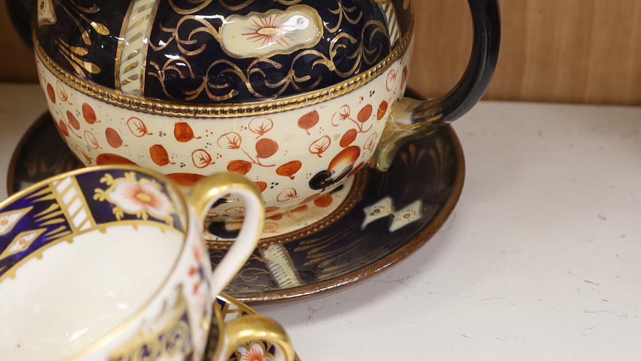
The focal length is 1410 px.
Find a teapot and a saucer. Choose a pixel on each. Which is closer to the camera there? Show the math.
Teapot: pixel (235, 30), depth ≈ 54.8 cm
Saucer: pixel (327, 241), depth ≈ 61.0 cm
Compare the depths: 54.8 < 61.0
Closer to the camera: teapot
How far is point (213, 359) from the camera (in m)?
0.484
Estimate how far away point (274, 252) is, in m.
0.604
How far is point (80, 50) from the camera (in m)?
0.571
